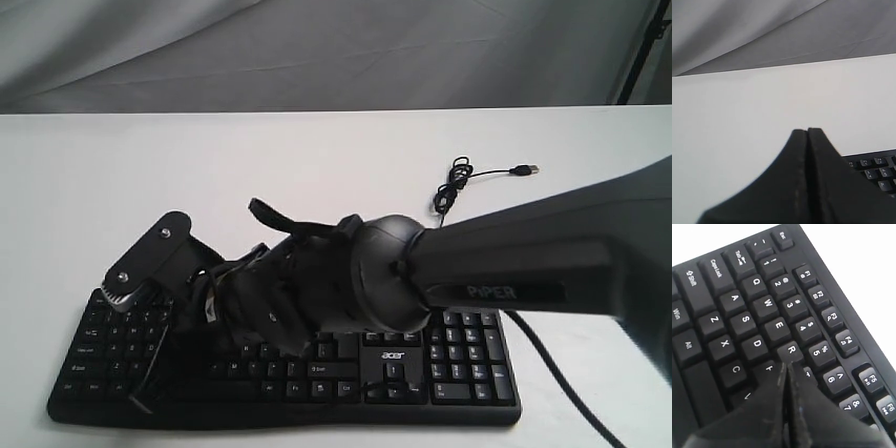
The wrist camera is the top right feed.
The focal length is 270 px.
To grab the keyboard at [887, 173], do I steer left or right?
Right.
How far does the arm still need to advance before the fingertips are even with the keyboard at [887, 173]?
About 16.7 cm.
